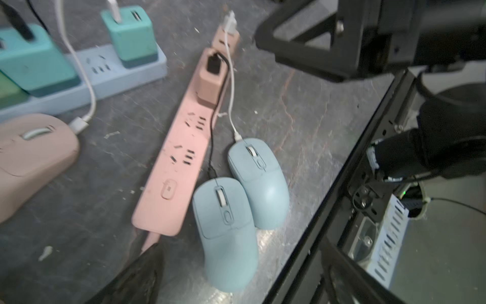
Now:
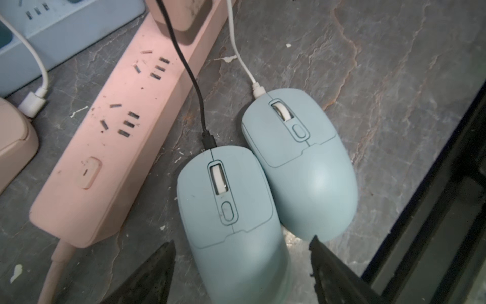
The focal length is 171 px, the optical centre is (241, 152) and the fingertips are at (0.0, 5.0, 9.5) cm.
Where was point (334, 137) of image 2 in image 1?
[278, 168]
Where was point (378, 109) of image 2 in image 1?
[303, 155]
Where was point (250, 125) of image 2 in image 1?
[234, 157]
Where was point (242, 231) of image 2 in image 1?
[236, 228]
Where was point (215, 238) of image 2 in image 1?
[219, 232]
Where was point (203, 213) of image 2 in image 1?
[212, 217]
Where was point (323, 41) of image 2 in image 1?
[275, 113]
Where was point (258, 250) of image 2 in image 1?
[243, 239]
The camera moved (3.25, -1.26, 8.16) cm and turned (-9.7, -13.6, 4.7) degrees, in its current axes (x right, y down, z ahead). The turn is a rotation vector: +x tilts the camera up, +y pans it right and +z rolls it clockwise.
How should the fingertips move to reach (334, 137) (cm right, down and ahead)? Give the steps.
Same point in image 1: (278, 168)
Lens distortion: small, but non-square pixels can throw off triangulation
Depth ~ 11.2 cm
Right of the camera = (x - centre x) * depth / focal length = (334 - 241) * 11.2 / 171 = 6.1 cm
Down from the camera = (y - centre y) * depth / focal length = (137 - 152) * 11.2 / 171 = -1.0 cm
From the fingertips = (right, down, depth) - fingertips = (6.1, -1.0, 11.2) - (0.0, 5.0, 9.5) = (6.1, -6.0, 1.7) cm
Between the fingers? no
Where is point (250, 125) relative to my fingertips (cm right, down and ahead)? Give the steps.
Same point in image 1: (234, 157)
Lens distortion: small
With the camera's turn undone = (234, 157) rotated by (9.7, 13.6, -4.7) degrees = (274, 126)
Disparity in x = 274 - 250 = 24 px
Pixels from centre = 274 - 241 = 33 px
Depth = (focal length * move right - pixels from centre * move ahead) / disparity = (171 * 3.25 - 33 * 8.16) / 24 = (555.75 - 269.28) / 24 = 286.47 / 24 = 11.9 cm
Right of the camera = (x - centre x) * depth / focal length = (250 - 241) * 11.9 / 171 = 0.6 cm
Down from the camera = (y - centre y) * depth / focal length = (125 - 152) * 11.9 / 171 = -1.9 cm
From the fingertips = (right, down, depth) - fingertips = (0.6, -1.9, 11.9) - (0.0, 5.0, 9.5) = (0.6, -6.9, 2.4) cm
Between the fingers? no
